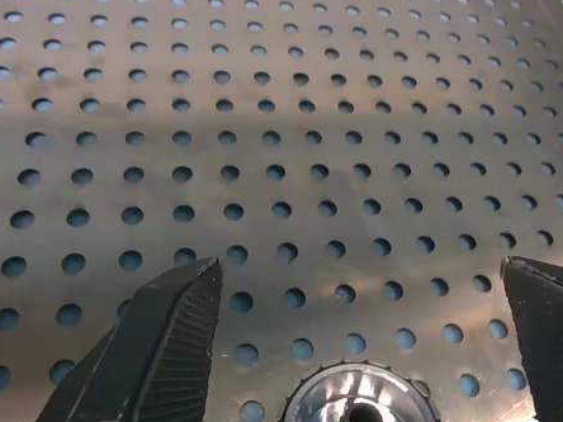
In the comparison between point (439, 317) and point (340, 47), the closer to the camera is point (439, 317).
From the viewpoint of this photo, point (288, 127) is 0.23 metres away.
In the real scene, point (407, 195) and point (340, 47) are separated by 0.10 metres, point to point.
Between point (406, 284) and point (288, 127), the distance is 0.09 metres.
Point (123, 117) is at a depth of 0.22 metres.
